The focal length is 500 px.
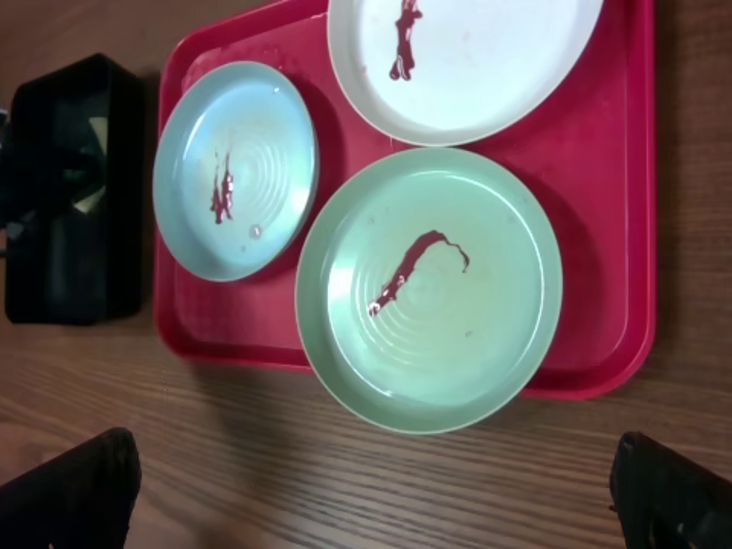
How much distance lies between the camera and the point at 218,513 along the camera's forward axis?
43.7 cm

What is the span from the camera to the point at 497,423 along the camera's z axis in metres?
0.320

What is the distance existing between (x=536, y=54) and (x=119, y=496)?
317mm

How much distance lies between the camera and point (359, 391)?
34.1cm

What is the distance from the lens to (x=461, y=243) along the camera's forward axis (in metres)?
0.324

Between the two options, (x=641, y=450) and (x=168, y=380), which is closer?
(x=641, y=450)

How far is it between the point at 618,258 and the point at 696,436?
0.347ft

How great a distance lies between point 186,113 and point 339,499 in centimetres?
35.6

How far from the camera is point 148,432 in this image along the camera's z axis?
48.6cm

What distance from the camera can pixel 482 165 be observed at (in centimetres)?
30.9

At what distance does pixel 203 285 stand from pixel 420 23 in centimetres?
28.4

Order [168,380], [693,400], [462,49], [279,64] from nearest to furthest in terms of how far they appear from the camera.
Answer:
[693,400] → [462,49] → [279,64] → [168,380]

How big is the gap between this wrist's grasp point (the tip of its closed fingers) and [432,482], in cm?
27.2

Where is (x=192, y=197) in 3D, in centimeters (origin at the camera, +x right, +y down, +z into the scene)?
(-15.9, -7.1, 45.7)

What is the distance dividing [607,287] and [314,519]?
0.277 meters

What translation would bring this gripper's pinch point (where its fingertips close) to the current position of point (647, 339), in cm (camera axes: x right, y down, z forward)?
(15.3, 0.1, 17.2)

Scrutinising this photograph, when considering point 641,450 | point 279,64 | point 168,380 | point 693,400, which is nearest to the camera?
point 641,450

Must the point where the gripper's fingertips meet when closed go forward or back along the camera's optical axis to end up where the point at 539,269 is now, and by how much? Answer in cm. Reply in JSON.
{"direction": "forward", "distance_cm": 20.2}

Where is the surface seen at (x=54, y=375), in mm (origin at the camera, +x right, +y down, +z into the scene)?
(-356, 116, 568)

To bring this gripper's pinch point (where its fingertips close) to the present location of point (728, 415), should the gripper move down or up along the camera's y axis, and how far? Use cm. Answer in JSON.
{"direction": "down", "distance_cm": 4.1}

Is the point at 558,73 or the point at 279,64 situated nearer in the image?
the point at 558,73

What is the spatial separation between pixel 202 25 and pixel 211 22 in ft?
0.040

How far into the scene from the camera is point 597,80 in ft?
0.963

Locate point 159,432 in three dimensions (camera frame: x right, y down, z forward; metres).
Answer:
(-0.199, 0.152, 0.478)

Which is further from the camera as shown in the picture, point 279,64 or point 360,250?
point 279,64

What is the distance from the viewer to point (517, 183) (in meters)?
0.295

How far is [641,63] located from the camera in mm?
275
